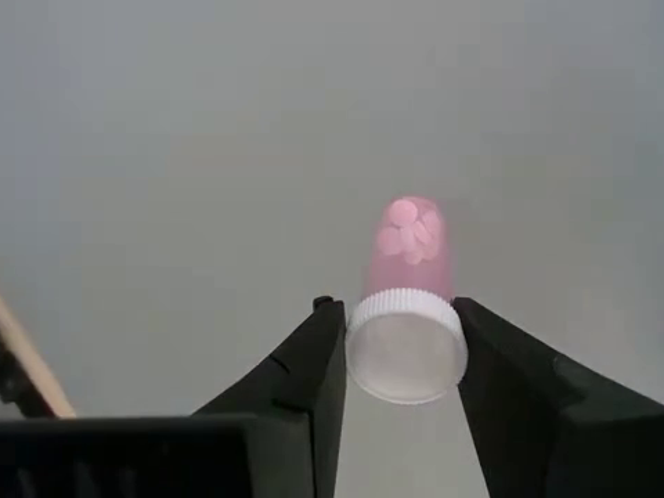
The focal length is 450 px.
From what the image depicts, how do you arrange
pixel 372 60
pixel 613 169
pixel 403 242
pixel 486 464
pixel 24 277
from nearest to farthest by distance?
1. pixel 486 464
2. pixel 403 242
3. pixel 613 169
4. pixel 372 60
5. pixel 24 277

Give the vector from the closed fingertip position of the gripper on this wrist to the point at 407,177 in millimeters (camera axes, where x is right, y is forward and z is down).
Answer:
(16, 100, -51)

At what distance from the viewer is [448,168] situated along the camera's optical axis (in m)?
0.201

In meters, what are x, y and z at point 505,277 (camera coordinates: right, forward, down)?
(0.077, 0.196, 0.013)

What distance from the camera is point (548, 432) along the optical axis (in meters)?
0.063

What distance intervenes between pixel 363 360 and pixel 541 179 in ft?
0.453

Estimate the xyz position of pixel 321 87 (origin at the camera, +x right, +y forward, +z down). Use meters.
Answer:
(-0.005, 0.219, -0.077)

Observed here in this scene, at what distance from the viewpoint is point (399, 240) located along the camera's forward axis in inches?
5.29

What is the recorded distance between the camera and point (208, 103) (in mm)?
239

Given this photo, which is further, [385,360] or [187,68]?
[187,68]

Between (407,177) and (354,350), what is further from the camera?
(407,177)

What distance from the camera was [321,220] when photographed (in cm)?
22.3

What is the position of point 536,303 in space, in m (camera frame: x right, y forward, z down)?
(0.089, 0.192, 0.024)

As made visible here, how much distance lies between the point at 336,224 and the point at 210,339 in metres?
0.094

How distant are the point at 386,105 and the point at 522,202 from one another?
2.97 inches

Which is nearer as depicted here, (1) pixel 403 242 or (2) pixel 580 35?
(1) pixel 403 242

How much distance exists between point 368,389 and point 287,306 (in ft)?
0.461

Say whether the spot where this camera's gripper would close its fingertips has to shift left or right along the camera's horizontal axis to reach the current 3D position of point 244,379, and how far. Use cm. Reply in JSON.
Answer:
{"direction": "left", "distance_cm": 3.2}

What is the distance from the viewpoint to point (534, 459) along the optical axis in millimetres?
67

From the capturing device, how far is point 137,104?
254 mm

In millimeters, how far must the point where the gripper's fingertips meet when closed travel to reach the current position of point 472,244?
104

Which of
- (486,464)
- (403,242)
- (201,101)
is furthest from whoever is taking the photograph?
(201,101)

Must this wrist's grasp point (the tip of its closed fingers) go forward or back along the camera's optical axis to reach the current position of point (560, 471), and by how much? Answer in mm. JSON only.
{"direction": "back", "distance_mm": 48}

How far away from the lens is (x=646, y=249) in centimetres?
17.6

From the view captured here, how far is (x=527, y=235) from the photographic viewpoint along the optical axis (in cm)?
19.2

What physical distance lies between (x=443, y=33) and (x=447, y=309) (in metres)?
0.155

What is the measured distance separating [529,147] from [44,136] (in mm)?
267
